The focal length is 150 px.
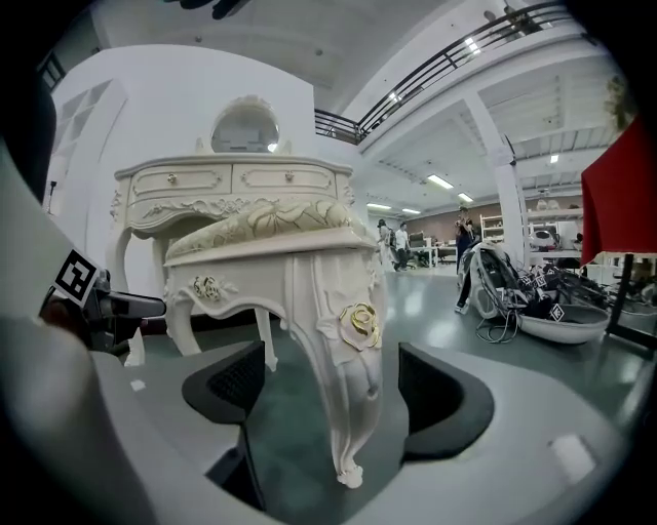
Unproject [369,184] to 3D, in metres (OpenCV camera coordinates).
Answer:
(1.148, -2.370, 4.062)

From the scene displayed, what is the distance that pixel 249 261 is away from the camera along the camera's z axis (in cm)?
11.5

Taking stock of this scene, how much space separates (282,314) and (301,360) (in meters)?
0.514

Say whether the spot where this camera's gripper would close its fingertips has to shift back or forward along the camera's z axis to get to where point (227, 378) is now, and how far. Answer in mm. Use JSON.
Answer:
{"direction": "back", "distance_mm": 59}

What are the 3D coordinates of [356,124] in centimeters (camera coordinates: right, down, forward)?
(66.7, -342.6, 292.5)

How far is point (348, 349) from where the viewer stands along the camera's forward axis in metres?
0.083

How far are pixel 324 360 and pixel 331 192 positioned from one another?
593 millimetres

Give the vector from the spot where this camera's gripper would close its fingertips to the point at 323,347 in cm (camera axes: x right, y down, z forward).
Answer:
(0.4, -0.4, -1.9)

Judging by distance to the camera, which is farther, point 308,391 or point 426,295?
point 426,295

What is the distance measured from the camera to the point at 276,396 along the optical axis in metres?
0.346

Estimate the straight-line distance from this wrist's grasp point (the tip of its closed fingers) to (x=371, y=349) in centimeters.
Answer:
3.9

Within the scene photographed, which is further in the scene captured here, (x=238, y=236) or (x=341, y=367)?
(x=238, y=236)

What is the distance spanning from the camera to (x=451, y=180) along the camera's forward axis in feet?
11.601

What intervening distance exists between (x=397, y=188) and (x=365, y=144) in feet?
6.758

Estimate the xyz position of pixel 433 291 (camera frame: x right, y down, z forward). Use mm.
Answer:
(1004, 243, 1311)

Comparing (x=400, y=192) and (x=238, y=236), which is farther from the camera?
(x=400, y=192)

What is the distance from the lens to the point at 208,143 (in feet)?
2.089

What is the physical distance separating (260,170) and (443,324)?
1057 mm

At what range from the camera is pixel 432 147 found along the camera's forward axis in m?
2.286

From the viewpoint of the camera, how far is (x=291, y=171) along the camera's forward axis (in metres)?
0.499

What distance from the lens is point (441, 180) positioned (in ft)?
10.446

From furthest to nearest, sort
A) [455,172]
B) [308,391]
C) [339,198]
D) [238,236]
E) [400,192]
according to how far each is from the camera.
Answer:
[400,192] → [455,172] → [339,198] → [308,391] → [238,236]

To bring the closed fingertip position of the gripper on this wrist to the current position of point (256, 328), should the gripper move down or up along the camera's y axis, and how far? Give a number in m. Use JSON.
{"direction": "down", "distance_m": 0.288}

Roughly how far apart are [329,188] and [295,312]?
0.567m

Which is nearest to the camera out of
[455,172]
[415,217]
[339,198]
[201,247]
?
[201,247]

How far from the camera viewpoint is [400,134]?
1985 millimetres
